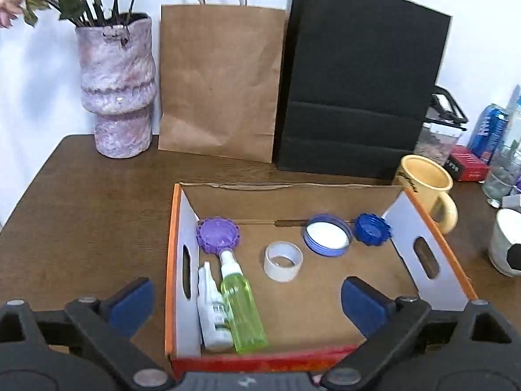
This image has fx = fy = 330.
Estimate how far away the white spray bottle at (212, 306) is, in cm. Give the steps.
True span ~ 2.7 cm
Endpoints: (197, 310), (224, 304)
Span in the image = sqrt((224 - 197)**2 + (310 - 304)**2) = 28 px
Depth = focal length * true span / span in the image = 330 * 2.7 / 28 = 31.8 cm
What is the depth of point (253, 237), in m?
0.436
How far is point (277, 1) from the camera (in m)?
0.484
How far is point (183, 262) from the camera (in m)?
0.335
